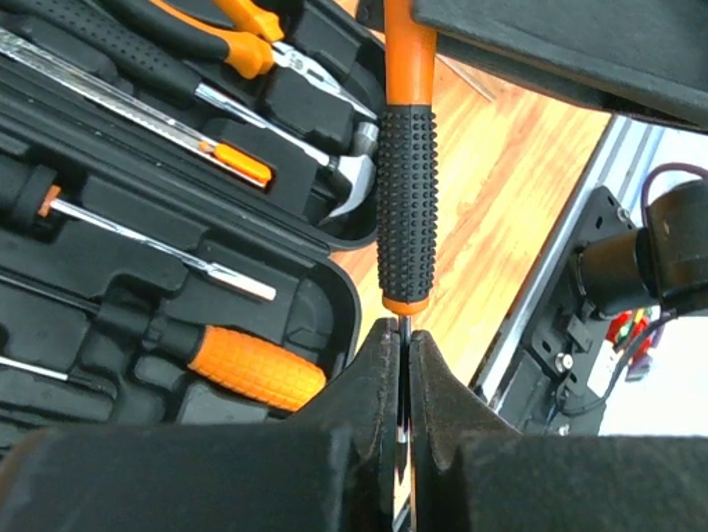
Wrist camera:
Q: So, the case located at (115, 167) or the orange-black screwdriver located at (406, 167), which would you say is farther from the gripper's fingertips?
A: case
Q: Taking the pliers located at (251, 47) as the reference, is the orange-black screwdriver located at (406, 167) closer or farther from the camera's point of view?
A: closer
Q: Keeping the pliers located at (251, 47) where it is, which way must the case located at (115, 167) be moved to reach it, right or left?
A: right
